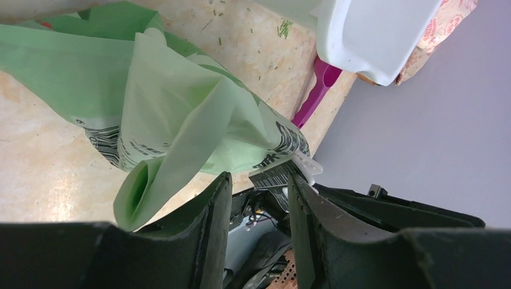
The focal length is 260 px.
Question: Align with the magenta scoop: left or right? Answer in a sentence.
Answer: Horizontally, the magenta scoop is offset from the gripper to the right.

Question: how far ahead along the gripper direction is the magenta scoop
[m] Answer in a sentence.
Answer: The fingertips would draw even with the magenta scoop after a forward move of 0.335 m.

